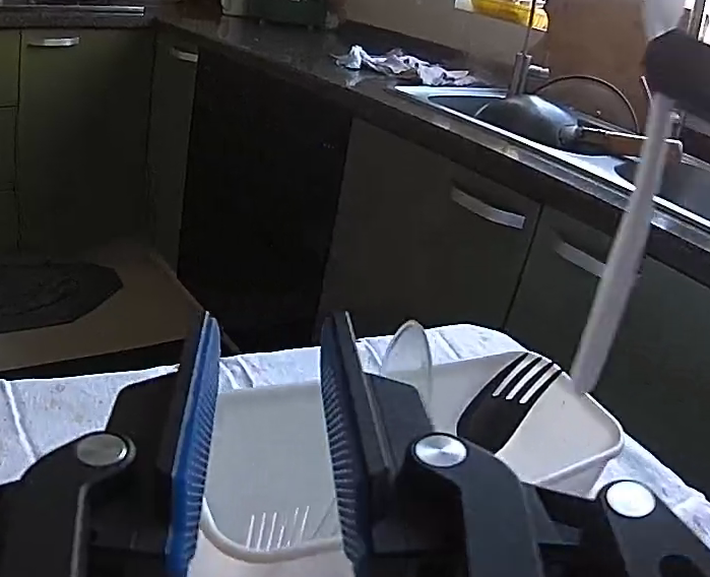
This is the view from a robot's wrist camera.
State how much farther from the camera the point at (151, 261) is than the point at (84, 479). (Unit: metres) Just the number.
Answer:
1.891
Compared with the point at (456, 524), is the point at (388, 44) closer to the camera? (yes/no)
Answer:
no
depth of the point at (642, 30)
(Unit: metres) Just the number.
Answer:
1.127
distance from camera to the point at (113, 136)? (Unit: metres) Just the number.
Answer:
1.710
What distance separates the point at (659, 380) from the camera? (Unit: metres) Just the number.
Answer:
0.702
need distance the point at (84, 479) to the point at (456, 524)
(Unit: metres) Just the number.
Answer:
0.044
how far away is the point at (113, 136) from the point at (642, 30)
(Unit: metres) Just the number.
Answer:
1.453
